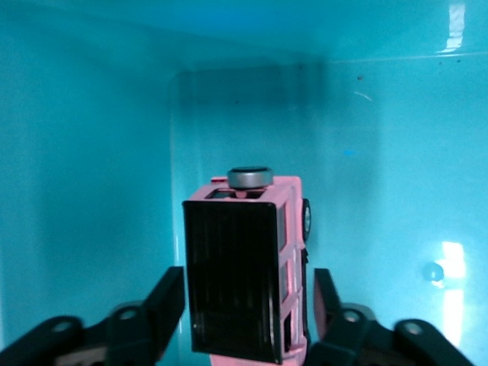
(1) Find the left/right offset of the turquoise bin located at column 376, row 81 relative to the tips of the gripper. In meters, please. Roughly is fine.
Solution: 0.07 m right.
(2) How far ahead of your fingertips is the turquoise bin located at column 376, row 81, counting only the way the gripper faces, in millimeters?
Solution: 17 mm.
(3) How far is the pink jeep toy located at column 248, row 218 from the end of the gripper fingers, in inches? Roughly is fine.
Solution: 2 in.
